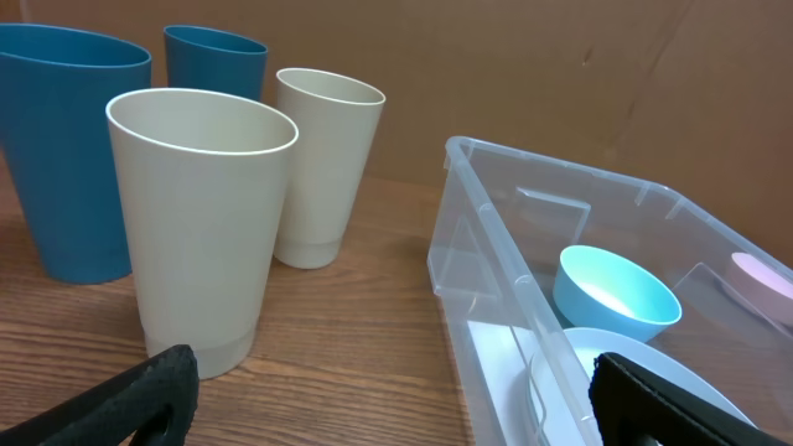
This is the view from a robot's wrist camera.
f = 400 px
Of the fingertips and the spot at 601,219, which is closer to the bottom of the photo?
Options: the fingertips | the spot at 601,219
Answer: the fingertips
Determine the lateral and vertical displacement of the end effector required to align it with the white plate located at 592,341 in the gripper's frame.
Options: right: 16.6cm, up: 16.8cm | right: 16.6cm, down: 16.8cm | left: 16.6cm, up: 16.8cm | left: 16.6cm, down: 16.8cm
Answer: right: 16.6cm, down: 16.8cm
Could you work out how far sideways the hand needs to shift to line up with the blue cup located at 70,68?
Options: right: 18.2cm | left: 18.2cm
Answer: left: 18.2cm
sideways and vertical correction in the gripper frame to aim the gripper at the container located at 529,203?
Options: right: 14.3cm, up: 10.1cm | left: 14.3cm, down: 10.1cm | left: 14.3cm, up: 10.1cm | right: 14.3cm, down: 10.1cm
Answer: right: 14.3cm, down: 10.1cm
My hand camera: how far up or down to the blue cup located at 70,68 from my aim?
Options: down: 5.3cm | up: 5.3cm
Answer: up: 5.3cm
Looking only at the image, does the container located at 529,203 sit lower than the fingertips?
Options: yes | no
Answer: no
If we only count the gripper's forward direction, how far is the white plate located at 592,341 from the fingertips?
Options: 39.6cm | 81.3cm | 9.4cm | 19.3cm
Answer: 19.3cm
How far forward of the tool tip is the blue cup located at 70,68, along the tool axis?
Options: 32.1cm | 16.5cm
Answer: 16.5cm
